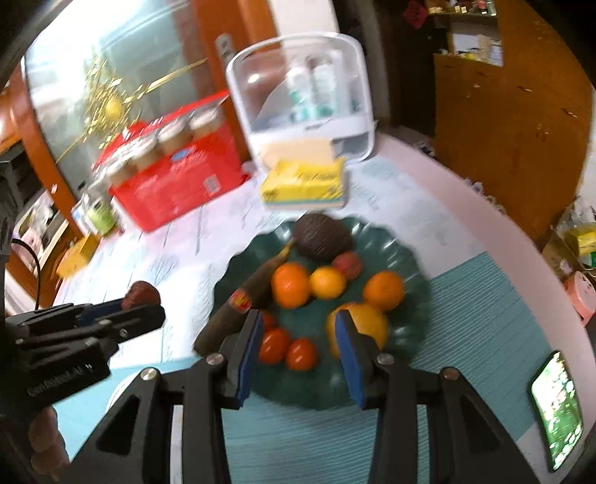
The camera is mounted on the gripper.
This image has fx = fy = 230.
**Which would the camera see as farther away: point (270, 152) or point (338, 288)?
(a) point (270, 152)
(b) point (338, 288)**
(a) point (270, 152)

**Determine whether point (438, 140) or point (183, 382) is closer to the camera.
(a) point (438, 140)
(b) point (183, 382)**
(b) point (183, 382)

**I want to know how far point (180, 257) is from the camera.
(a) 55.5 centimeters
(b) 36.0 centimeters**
(b) 36.0 centimeters

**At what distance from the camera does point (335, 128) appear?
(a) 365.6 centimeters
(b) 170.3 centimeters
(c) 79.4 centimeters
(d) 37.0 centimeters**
(d) 37.0 centimeters

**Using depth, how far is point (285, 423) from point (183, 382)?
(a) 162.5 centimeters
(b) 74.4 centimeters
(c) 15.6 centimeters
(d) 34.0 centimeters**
(c) 15.6 centimeters

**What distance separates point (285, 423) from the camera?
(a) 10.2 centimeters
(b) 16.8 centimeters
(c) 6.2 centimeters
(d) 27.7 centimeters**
(b) 16.8 centimeters

